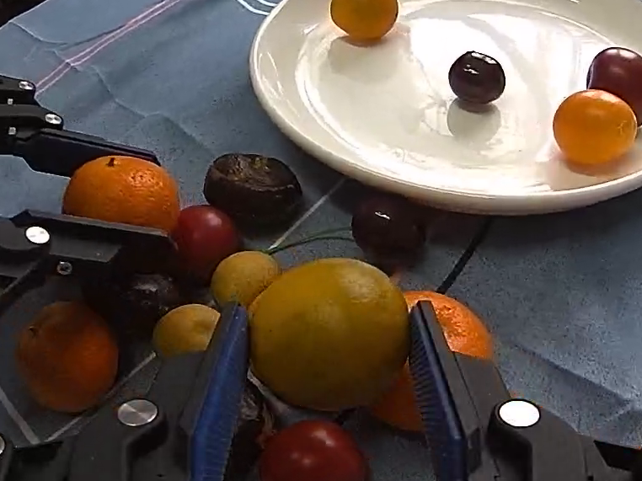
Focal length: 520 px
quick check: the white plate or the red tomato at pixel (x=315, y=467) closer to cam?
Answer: the red tomato
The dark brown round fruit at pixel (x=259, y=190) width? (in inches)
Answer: 1.7 inches
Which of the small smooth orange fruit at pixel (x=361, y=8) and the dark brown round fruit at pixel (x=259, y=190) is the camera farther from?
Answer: the small smooth orange fruit
